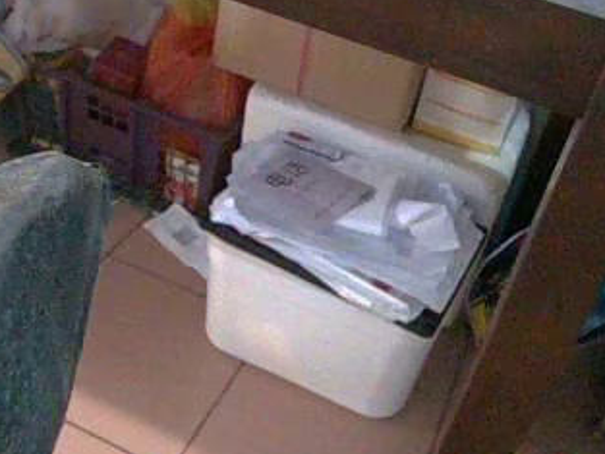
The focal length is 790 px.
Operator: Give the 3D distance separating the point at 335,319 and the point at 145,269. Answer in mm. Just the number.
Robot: 381
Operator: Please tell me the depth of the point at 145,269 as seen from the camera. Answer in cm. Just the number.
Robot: 122.1
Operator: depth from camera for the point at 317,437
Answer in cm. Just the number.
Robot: 103.6
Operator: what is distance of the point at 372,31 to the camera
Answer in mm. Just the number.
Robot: 537
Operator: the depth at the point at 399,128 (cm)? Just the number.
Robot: 108.4
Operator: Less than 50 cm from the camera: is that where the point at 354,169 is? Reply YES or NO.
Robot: NO
